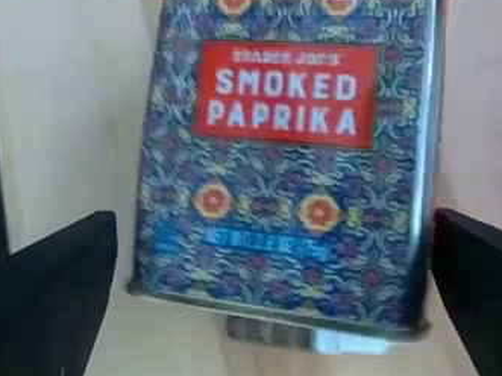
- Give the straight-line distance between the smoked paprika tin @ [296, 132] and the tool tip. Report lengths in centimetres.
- about 2.4 centimetres
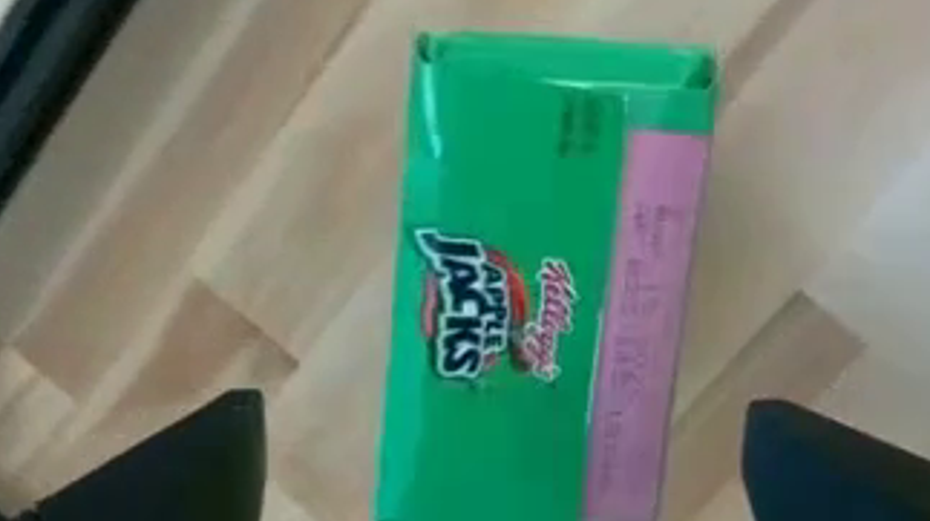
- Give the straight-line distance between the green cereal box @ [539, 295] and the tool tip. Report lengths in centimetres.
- about 2.1 centimetres
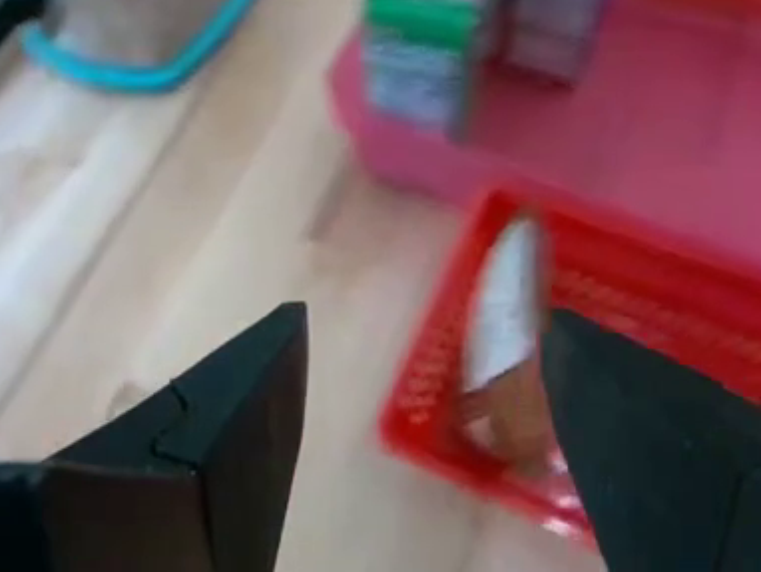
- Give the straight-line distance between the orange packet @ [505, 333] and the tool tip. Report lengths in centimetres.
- about 9.9 centimetres
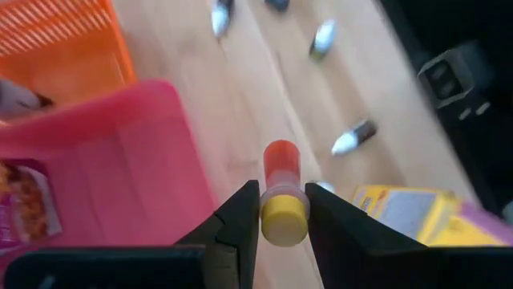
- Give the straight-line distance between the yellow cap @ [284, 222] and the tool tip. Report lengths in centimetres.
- about 2.6 centimetres
